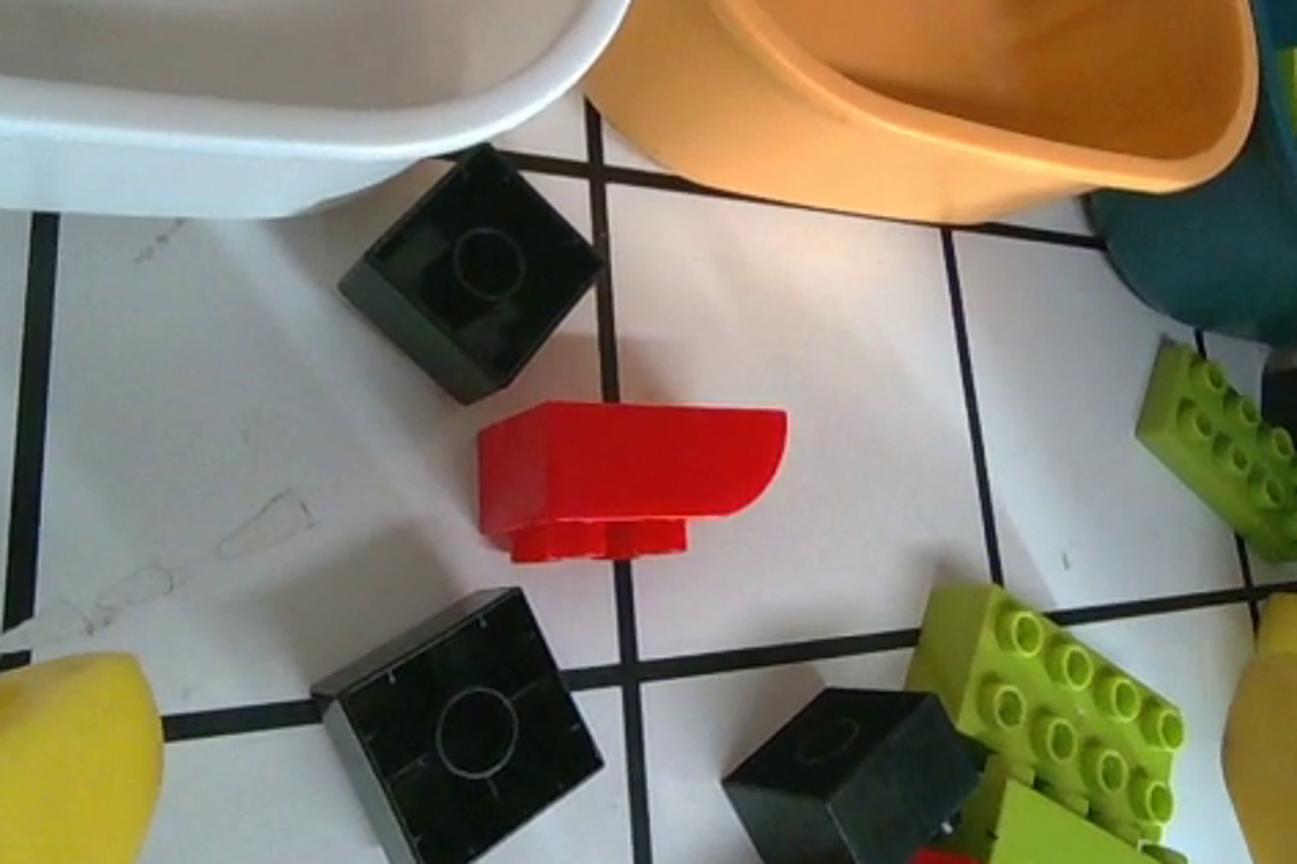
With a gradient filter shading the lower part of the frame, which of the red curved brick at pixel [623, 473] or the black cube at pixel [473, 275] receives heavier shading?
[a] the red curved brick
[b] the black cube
[a] the red curved brick
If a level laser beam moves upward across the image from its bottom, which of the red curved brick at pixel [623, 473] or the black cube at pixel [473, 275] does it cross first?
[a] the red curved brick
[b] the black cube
[a] the red curved brick
